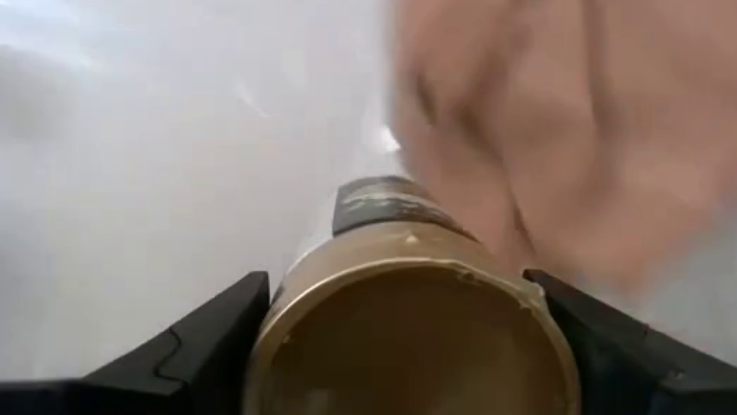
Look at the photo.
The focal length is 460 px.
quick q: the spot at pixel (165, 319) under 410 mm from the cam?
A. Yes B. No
A.
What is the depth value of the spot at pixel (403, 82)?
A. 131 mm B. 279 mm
B.
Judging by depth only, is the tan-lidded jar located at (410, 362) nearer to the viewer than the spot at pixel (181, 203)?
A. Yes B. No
A.
